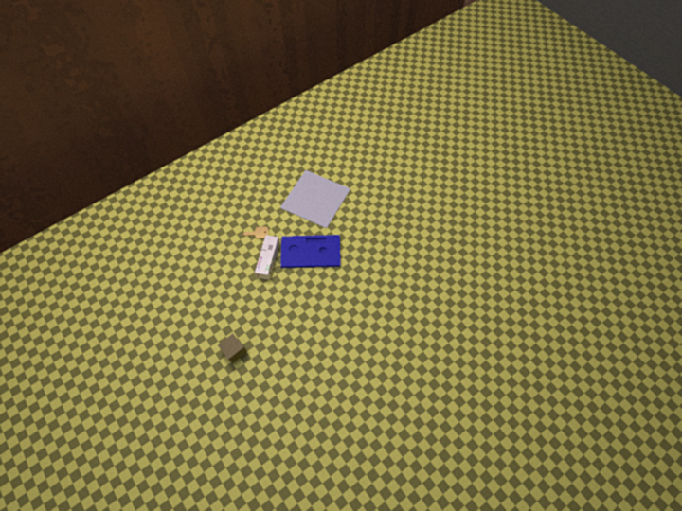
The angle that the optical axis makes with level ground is 63°.
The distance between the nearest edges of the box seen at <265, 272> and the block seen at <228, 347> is 12.0cm.
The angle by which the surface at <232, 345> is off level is 0°.
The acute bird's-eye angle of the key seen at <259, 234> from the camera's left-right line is 4°.
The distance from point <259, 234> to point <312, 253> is 11.5cm.
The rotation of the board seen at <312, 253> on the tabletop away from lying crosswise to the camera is 1°.
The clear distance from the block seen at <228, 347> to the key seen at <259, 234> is 20.3cm.
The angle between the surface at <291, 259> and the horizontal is 0°.
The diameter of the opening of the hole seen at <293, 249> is 1.9cm.
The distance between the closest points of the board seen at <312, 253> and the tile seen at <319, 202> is 1.9cm.
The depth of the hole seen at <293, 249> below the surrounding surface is 0.4cm.
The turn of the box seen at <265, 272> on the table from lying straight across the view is 80°.
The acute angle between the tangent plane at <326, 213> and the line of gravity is 90°.
